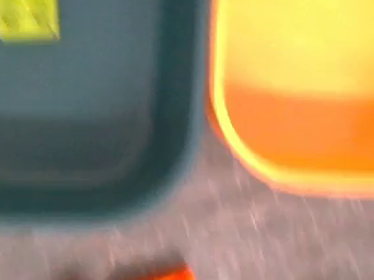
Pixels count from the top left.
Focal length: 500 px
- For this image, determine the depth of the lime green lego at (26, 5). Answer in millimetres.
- About 255 mm
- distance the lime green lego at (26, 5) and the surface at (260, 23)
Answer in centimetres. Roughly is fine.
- About 14 cm
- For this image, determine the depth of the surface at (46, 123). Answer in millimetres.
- About 278 mm
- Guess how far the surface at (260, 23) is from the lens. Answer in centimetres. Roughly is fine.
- About 30 cm
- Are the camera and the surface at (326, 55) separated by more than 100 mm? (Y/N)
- Y
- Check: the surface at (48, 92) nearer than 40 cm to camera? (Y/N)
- Y
